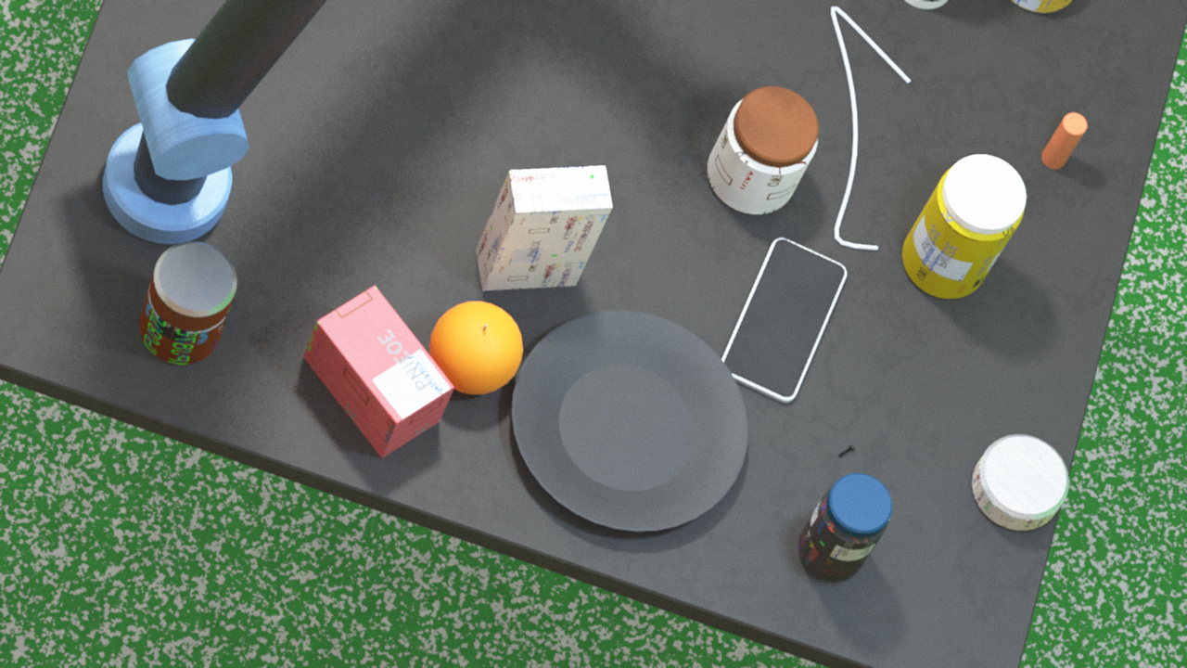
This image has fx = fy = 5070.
<question>Camera distance of the can @ x=187, y=302?
Options: 2.09 m | 4.47 m</question>
<answer>4.47 m</answer>
<question>Need depth of pixel x=176, y=181 from the camera.
Options: 2.08 m | 4.54 m</question>
<answer>4.54 m</answer>
<question>What distance separates the jar @ x=964, y=226 from the camera?
Options: 10.02 m | 4.63 m</question>
<answer>4.63 m</answer>
<question>Going by depth from the camera, is pixel x=149, y=571 the nearer one relative to the box @ x=378, y=371?
Options: Yes | No</question>
<answer>No</answer>
